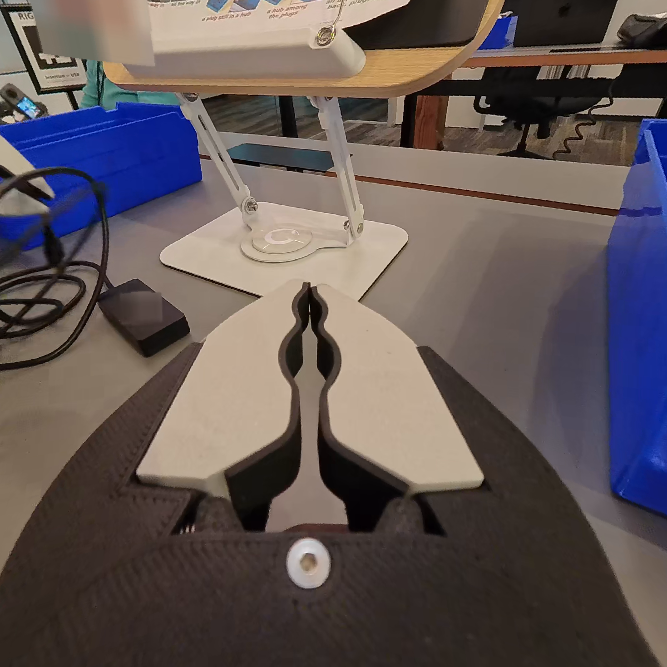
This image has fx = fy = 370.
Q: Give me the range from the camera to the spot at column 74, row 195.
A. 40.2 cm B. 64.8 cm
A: A. 40.2 cm
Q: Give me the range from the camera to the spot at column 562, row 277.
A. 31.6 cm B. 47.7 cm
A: A. 31.6 cm
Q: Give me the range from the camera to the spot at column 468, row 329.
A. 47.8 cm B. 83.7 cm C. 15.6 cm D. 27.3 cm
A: D. 27.3 cm
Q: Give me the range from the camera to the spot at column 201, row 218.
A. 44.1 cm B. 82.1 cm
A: A. 44.1 cm
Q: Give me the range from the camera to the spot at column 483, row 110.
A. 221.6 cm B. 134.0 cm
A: A. 221.6 cm
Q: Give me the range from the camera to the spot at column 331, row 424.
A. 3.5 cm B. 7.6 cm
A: B. 7.6 cm
